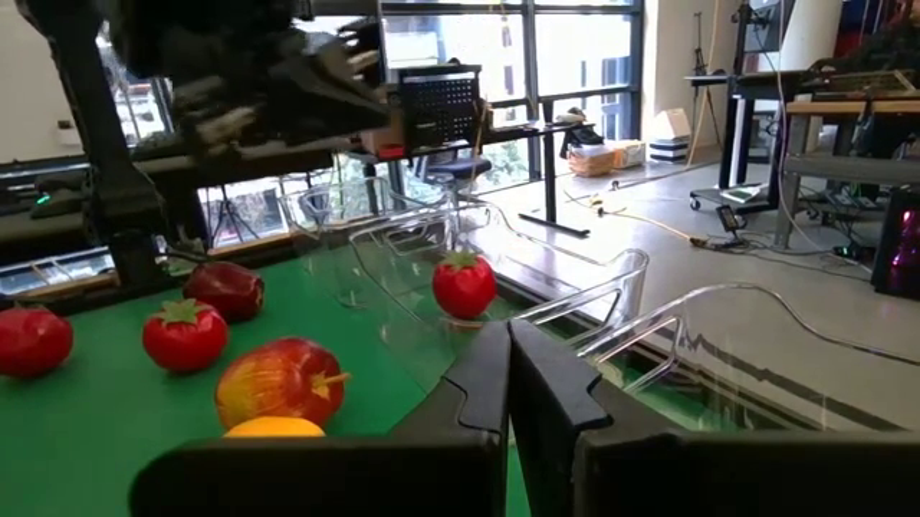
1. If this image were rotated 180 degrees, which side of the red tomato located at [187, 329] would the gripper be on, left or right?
left
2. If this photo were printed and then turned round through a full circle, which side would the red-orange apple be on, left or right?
left
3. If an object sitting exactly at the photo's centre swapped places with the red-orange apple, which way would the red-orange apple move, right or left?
right
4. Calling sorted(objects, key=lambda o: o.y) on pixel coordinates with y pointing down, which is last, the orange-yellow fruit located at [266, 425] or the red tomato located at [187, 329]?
the orange-yellow fruit
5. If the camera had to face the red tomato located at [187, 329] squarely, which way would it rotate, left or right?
left
